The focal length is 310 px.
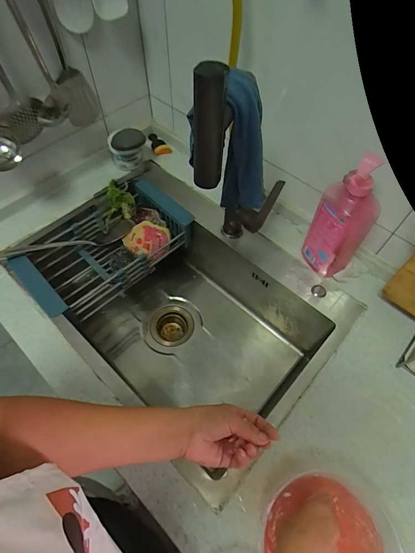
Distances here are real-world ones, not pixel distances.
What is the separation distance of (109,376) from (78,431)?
226mm

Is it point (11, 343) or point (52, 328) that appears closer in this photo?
point (52, 328)

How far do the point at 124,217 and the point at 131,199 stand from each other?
0.229ft

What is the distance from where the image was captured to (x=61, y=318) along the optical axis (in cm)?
60.4

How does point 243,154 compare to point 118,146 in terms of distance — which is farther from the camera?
point 118,146

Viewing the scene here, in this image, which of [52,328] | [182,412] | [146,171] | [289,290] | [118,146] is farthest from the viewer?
[146,171]

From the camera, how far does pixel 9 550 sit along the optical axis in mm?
186

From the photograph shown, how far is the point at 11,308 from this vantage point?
600mm

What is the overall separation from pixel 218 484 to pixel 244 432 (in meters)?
0.145

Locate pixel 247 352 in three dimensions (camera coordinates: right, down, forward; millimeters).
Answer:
(100, 192, 788)

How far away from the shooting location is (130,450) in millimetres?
342

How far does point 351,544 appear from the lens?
38.0cm

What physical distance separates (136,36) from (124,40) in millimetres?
42

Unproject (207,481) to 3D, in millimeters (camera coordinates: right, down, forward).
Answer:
(0, 306, 465)

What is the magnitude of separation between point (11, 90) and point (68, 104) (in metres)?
0.104

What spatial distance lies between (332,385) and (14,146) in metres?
0.708

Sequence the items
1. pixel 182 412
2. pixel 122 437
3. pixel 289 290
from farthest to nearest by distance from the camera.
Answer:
1. pixel 289 290
2. pixel 182 412
3. pixel 122 437

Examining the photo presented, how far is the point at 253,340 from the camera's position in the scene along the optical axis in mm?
796

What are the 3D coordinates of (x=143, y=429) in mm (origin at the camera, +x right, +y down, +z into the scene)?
(-73, 174, 353)

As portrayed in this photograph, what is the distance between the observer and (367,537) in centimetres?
38.5

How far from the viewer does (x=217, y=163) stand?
365mm

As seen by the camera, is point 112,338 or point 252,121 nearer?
point 252,121

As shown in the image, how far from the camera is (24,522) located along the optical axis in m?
0.209
